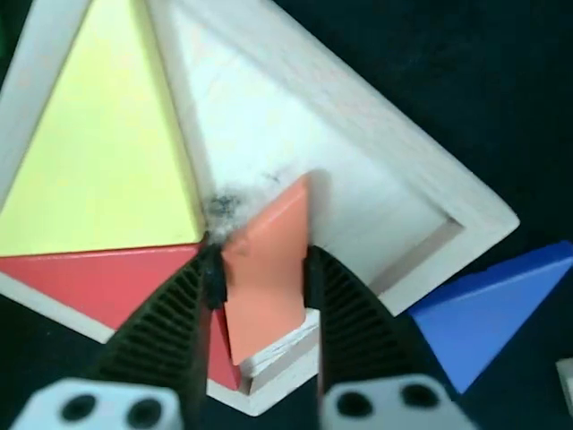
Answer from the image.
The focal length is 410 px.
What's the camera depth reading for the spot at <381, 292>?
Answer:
About 0.128 meters.
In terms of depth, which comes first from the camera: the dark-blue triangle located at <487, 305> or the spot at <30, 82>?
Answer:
The spot at <30, 82>.
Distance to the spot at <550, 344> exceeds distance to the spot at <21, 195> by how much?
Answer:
About 0.027 meters.
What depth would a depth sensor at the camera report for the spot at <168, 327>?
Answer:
About 0.094 meters.
